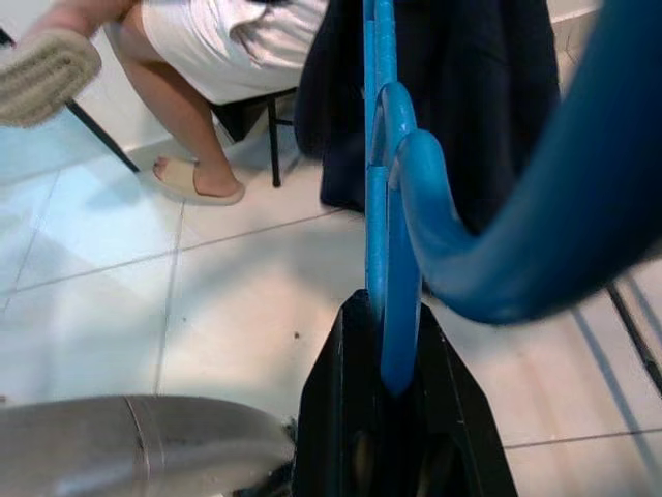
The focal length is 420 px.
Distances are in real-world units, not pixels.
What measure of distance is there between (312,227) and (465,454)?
0.879 m

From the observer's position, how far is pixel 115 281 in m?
1.057

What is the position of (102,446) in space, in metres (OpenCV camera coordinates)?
(-0.142, 0.129, 0.260)

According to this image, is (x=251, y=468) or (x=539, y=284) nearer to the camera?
(x=539, y=284)

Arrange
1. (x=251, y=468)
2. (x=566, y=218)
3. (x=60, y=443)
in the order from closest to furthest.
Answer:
(x=566, y=218), (x=60, y=443), (x=251, y=468)

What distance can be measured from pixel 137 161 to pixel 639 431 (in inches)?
52.57

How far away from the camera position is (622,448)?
0.609 meters

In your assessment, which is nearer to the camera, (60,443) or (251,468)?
(60,443)

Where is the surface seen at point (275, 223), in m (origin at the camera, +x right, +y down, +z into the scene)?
(-0.129, -0.042, 0.978)

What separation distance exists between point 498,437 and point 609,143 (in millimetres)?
45

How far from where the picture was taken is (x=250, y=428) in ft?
1.141

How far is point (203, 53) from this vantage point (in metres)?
0.708

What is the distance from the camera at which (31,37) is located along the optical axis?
62.4 centimetres

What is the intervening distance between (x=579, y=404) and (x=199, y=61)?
84.4 cm

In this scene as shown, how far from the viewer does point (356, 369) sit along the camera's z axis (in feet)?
0.227

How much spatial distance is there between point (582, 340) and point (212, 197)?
2.789 feet

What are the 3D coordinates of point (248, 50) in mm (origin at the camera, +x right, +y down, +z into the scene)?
(-130, -300, 660)

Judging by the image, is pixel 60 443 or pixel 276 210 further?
pixel 276 210

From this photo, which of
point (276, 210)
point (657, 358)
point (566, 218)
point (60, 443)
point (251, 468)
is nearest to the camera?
point (566, 218)

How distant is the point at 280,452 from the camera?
1.237 ft

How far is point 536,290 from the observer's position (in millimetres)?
47

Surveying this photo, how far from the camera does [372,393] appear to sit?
66 millimetres

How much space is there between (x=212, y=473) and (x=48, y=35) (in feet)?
2.147
